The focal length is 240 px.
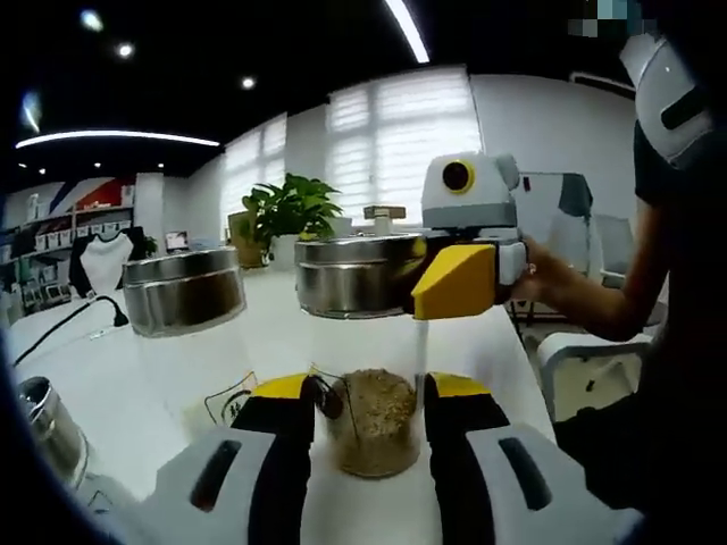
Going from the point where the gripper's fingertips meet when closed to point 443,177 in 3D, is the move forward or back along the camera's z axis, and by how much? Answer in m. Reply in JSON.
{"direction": "forward", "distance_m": 0.047}

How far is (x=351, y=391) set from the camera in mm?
86

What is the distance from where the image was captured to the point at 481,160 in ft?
0.500

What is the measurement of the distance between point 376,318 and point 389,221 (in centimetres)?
99.3

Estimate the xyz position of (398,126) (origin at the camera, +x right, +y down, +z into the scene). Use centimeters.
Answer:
(28.3, -150.3, 217.0)

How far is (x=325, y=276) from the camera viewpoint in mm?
77

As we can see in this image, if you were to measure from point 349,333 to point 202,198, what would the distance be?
513.9 cm

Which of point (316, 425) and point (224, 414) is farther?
point (316, 425)

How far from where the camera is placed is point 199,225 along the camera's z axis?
12.658 ft

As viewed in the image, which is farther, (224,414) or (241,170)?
(241,170)

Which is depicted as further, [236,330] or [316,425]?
[316,425]

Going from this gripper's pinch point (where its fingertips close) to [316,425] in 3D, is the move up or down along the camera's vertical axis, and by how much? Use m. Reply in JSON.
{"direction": "down", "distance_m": 0.053}

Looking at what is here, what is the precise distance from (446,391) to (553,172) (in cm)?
240.6

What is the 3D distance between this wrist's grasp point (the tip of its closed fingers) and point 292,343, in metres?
0.168

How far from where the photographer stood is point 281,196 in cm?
79.3

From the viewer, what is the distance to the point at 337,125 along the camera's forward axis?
241.8 cm

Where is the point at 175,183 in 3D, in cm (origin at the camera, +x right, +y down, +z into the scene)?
(-415.4, -184.3, 354.6)

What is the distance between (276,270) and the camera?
847 millimetres

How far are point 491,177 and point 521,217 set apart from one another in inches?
79.03

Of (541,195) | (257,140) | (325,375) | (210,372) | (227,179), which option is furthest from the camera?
(227,179)

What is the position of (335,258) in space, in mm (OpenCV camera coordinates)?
(-11, -4, 76)

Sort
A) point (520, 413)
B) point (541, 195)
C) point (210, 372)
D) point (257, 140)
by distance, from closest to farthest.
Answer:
point (210, 372) < point (520, 413) < point (541, 195) < point (257, 140)

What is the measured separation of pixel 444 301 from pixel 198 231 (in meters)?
5.274

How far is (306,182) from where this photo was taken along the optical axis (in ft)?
2.633

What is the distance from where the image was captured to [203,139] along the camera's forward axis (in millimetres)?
2677

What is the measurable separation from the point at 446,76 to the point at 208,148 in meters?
4.207

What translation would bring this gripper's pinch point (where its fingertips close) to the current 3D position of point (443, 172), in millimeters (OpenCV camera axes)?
(59, -127, 46)
